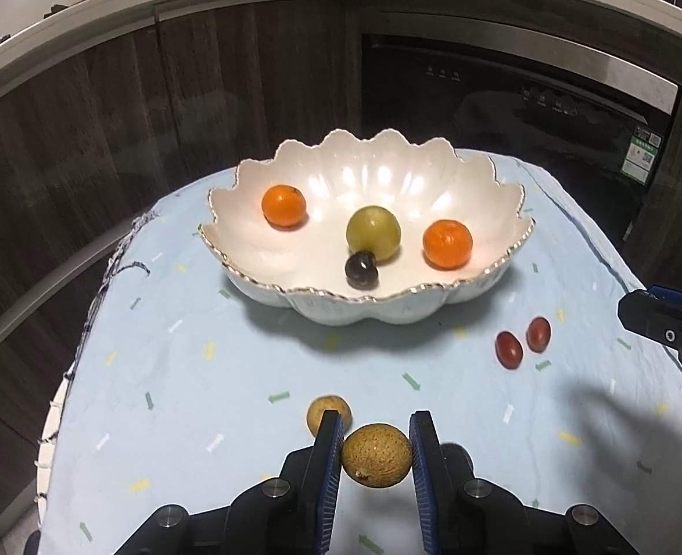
the spot at (x=122, y=429) depth from viewpoint ... 21 cm
the spot at (x=261, y=317) depth from viewpoint ... 28 cm
the spot at (x=94, y=488) depth from viewpoint ... 17 cm
the spot at (x=203, y=192) depth from viewpoint ... 46 cm
the spot at (x=569, y=408) depth from viewpoint ... 20 cm
the spot at (x=419, y=54) depth from viewpoint ... 56 cm
